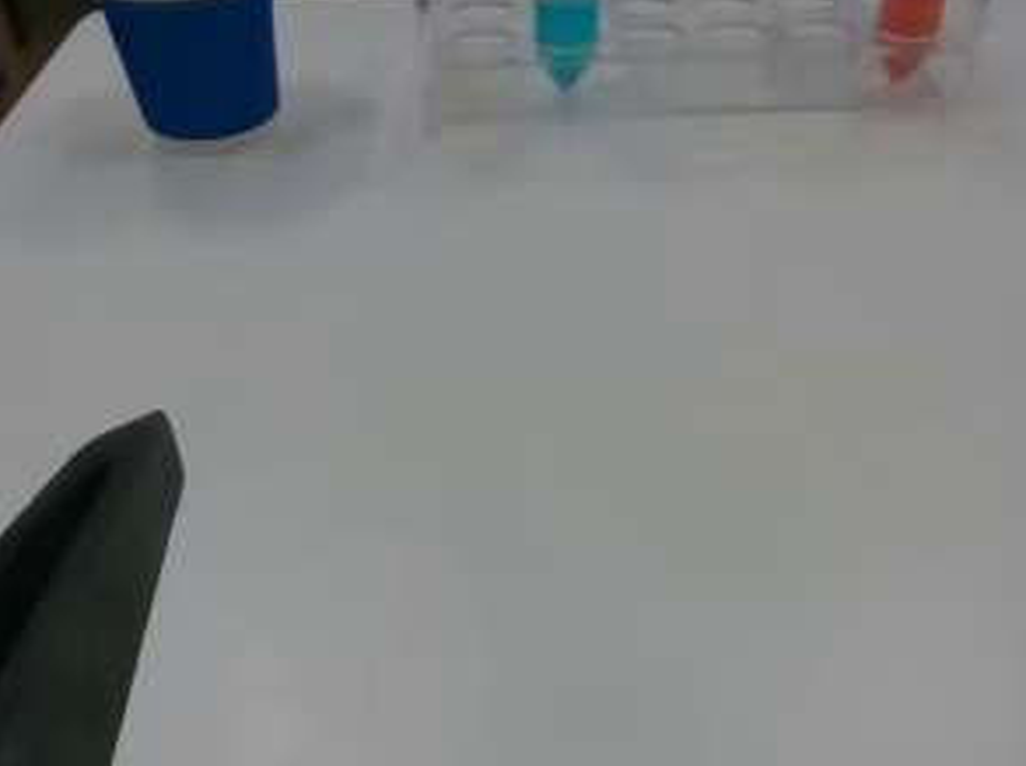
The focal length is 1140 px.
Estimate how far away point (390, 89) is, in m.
0.53
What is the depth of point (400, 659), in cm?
28.5
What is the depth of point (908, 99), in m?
0.51
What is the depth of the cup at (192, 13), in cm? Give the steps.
True size ≈ 6.5 cm
Edges: (105, 19), (272, 9)
Size in the image = sqrt((272 - 105)^2 + (19 - 9)^2) = 167 px
Depth = focal length * true size / size in the image = 1140 * 6.5 / 167 = 44.4 cm
